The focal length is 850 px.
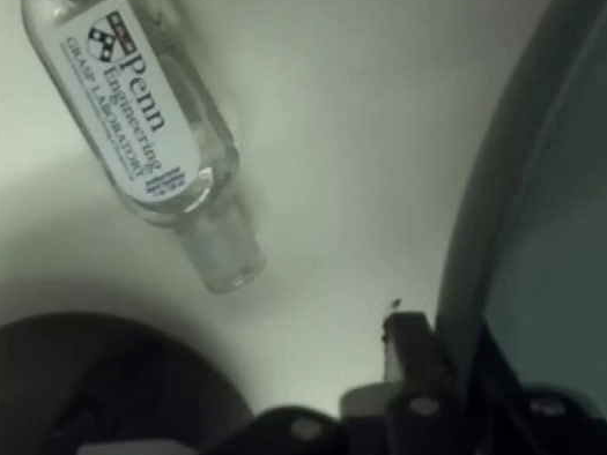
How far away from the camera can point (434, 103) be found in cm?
24.1

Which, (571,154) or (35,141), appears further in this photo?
(35,141)

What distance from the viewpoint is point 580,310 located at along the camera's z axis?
0.640ft

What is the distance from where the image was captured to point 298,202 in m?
0.25

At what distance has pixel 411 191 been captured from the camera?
252 millimetres

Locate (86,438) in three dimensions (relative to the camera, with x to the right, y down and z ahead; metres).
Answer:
(-0.053, 0.051, 0.202)

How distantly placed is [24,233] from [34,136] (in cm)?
3.2

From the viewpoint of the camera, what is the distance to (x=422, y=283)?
0.27 m

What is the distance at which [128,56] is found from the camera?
21.6 centimetres

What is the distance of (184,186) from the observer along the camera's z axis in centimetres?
22.3

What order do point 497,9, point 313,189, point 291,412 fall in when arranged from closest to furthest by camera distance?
point 291,412 < point 497,9 < point 313,189

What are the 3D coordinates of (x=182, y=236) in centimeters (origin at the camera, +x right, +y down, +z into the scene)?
(-3.7, 0.3, 25.5)

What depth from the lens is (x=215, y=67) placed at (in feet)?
0.77

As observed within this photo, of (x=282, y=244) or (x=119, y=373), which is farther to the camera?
(x=282, y=244)

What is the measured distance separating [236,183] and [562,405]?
0.13 m

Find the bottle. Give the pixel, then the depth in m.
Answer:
(127, 99), 0.220 m

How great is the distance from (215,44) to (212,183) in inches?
1.54

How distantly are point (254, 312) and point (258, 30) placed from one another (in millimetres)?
88
